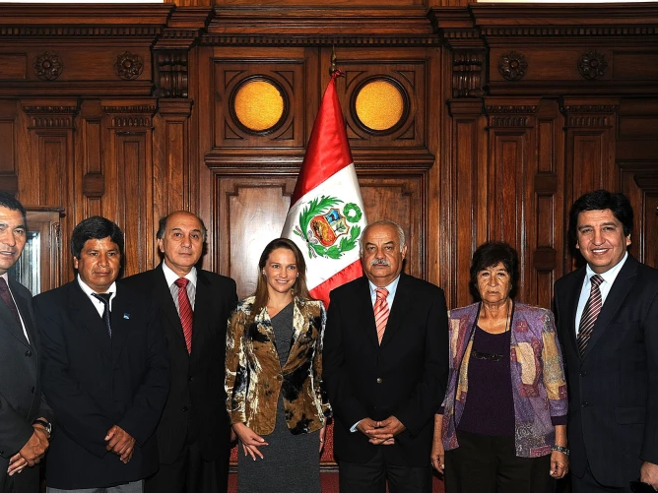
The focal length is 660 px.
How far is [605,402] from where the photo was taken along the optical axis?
2.80 meters

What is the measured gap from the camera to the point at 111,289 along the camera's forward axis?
9.77 feet

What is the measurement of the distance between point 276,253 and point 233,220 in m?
1.50

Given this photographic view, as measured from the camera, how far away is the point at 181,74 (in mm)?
4380

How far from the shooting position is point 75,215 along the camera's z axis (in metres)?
4.36

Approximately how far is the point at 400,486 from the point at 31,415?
1.67 meters

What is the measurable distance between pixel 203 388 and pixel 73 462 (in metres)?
0.65

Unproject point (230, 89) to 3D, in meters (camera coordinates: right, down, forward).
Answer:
(-0.68, -1.08, 4.50)

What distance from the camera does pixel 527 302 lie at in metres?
4.51

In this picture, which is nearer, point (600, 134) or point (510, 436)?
point (510, 436)

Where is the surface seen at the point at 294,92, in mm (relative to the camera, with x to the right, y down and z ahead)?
(-243, -1071, 4546)

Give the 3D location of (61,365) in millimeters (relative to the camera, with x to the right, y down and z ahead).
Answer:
(-1142, 509, 2781)

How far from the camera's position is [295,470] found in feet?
9.95

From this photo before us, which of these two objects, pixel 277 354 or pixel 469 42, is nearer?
pixel 277 354

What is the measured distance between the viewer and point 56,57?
432cm

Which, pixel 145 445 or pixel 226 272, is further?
pixel 226 272

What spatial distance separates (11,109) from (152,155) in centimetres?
100

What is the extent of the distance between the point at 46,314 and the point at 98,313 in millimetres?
212

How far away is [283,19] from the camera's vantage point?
175 inches

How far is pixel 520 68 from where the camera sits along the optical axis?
14.5ft

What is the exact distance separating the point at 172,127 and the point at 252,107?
22.0 inches
